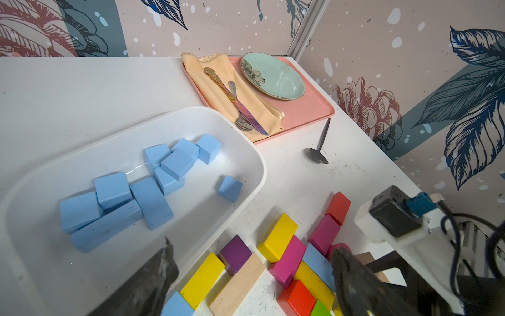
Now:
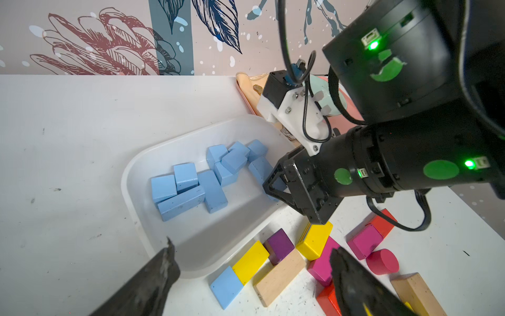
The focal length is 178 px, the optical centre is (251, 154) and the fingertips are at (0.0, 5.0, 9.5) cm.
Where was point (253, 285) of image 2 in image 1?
[207, 305]
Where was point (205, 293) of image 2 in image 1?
out of view
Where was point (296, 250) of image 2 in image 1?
[256, 254]
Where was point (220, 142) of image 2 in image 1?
[160, 141]
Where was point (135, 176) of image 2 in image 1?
[25, 204]
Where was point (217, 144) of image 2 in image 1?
[157, 144]
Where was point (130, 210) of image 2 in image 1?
[11, 260]
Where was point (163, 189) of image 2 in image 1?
[79, 214]
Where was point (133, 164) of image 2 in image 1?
[19, 189]
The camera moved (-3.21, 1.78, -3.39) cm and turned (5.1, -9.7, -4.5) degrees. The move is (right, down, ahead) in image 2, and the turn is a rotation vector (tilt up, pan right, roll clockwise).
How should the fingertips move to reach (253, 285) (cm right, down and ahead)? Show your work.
In image 1: (207, 305)
Lens distortion: small
With the camera's turn undone = (207, 305) rotated by (-5.1, 9.7, 4.5) degrees = (223, 325)
Parallax in y = 325 − 285 = 40 px
Pixels from centre = 325 − 154 = 171 px
Depth = (focal length × move down − pixels from centre × move ahead) ÷ parallax = (178 × 1.78 − 171 × (-3.39)) ÷ 40 = (316.84 − (-579.69)) ÷ 40 = 896.53 ÷ 40 = 22.4 cm
Right of the camera ≈ 0.2 cm
Down from the camera ≈ 15.5 cm
From the fingertips = (right, down, depth) − fingertips = (0.2, 15.5, 22.4) − (0.0, 5.0, 9.5) = (0.2, 10.5, 12.9) cm
If I closed now, would that point be between the fingertips? no
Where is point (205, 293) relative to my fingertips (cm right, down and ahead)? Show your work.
In image 1: out of view, so can't triangulate
Depth by eye ≈ 21.2 cm
Right of the camera ≈ -5.5 cm
Down from the camera ≈ 15.6 cm
From the fingertips = (right, down, depth) − fingertips = (-5.5, 15.6, 21.2) − (0.0, 5.0, 9.5) = (-5.5, 10.6, 11.7) cm
If I closed now, would that point be between the fingertips? no
